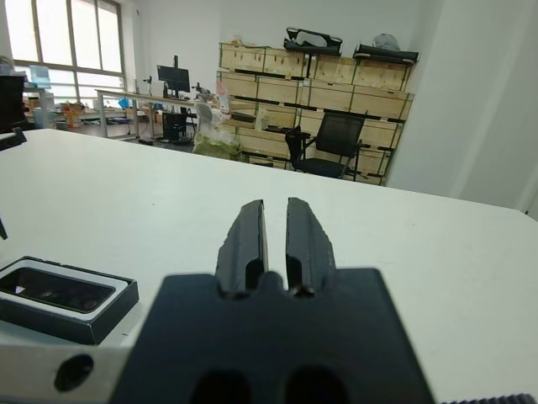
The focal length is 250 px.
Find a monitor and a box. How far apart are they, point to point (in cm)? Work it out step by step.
Monitor: pixel (174, 76), depth ≈ 345.1 cm
Box: pixel (88, 327), depth ≈ 16.1 cm
Offset across the image ≈ 239.9 cm
Depth offset = 345.1 − 16.1 = 329.0 cm
Straight-line distance = √(offset across the image² + depth offset²) = √(239.9² + 329.0²) = 407.2 cm
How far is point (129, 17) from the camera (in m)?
3.90
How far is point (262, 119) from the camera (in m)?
3.01
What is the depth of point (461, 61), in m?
2.18
